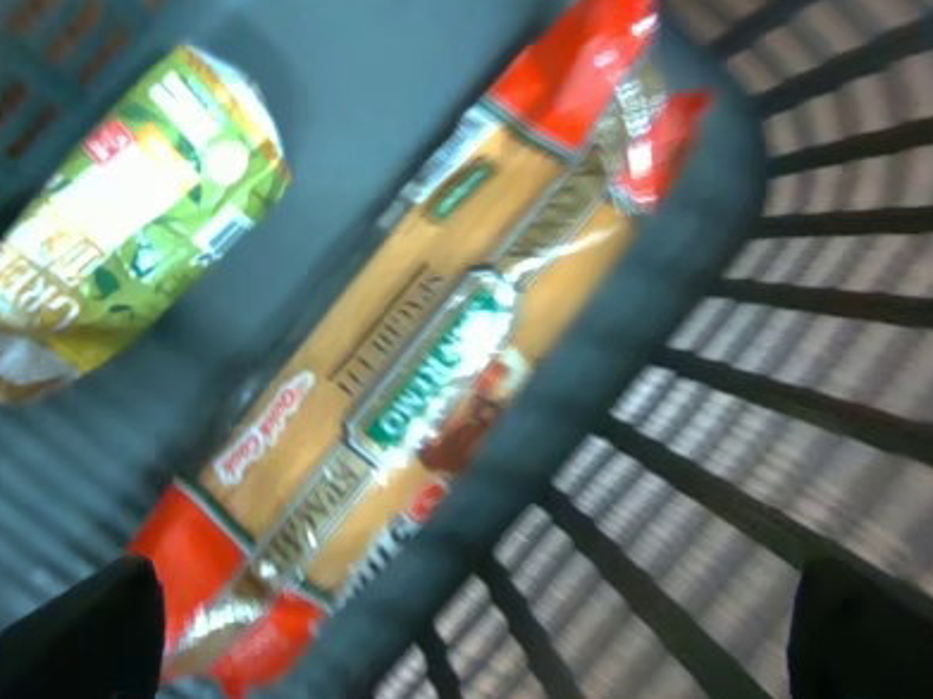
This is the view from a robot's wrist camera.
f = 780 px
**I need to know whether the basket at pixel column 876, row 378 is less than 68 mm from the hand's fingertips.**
No

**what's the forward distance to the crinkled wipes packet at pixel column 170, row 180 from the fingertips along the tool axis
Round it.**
Only counting the approach direction, the crinkled wipes packet at pixel column 170, row 180 is forward of the fingertip plane by 0.18 m.

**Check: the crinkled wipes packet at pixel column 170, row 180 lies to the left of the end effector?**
Yes

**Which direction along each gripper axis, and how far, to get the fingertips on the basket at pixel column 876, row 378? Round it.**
The fingertips will meet the basket at pixel column 876, row 378 after a gripper-frame move of 0.11 m to the right, 0.03 m down and 0.11 m forward.

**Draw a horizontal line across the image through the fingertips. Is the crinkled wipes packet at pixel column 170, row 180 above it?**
Yes.

